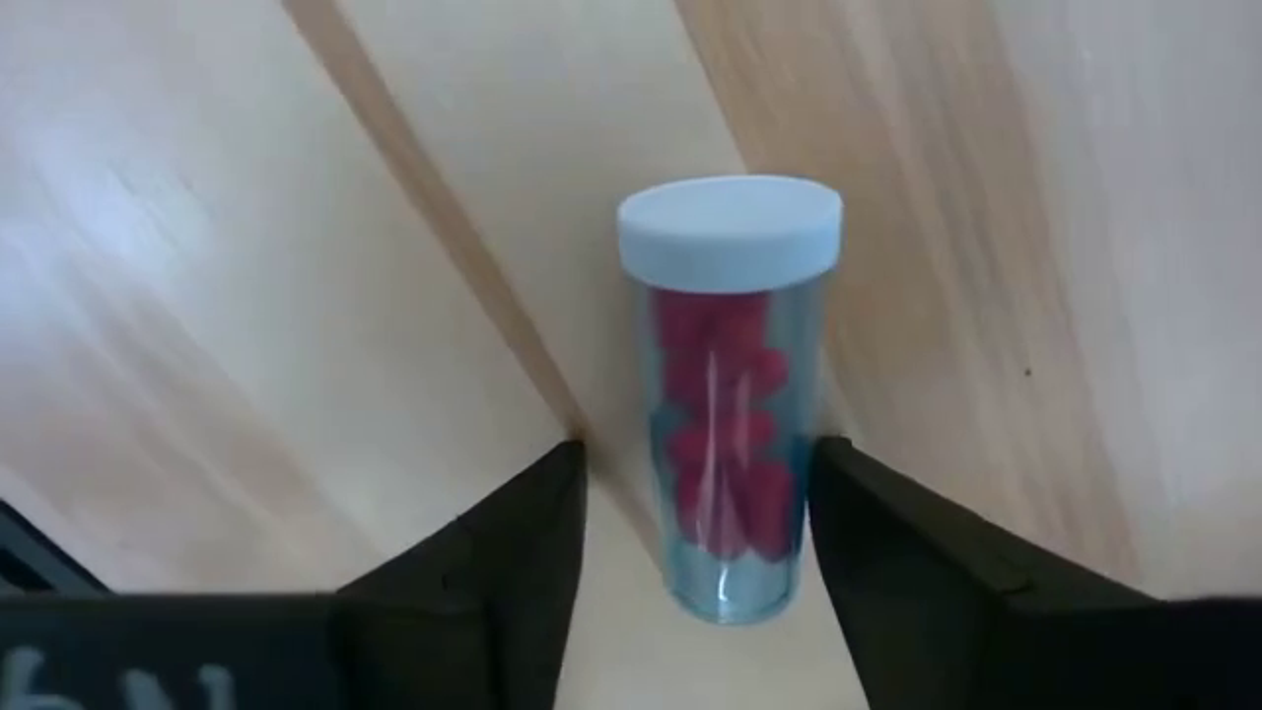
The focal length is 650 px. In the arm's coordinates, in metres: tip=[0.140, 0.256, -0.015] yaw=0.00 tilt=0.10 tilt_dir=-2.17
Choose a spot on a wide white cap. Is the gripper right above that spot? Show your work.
Wide white cap: at (734, 233)
Going straight down, the gripper lands at: (700, 466)
Gap right in the image: about 0.001 m
Gap up in the image: about 0.045 m
Image right, in the arm's axes = (cos(yaw), sin(yaw)) = (cos(0.00), sin(0.00)) = (1.000, 0.000)
Image up, in the arm's axes = (-sin(yaw), cos(yaw)) = (0.000, 1.000)
Move = gap right * image right + gap up * image up = 0.001 * (1.000, 0.000) + 0.045 * (0.000, 1.000) = (0.001, 0.045) m
Target = tip + move = (0.140, 0.256) + (0.001, 0.045) = (0.141, 0.301) m
Length of the move = sqrt(0.001^2 + 0.045^2) = 0.045 m
Lined up (within 0.02 m)? 0.045 >= 0.02, so no
